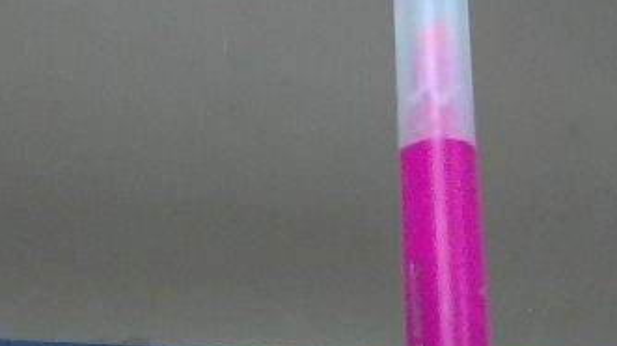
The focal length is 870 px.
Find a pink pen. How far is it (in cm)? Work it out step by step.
Position in the image: (437, 153)
Opposite edges: (406, 277), (484, 272)
Span in pixels = √((484 − 406)² + (277 − 272)²) = 78 px
Actual span ≈ 1.5 cm
Depth = focal length × actual span / span in pixels = 870 × 1.5 / 78 = 16.7 cm
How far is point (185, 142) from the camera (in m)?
0.406
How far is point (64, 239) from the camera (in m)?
0.412
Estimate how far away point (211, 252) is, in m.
0.411
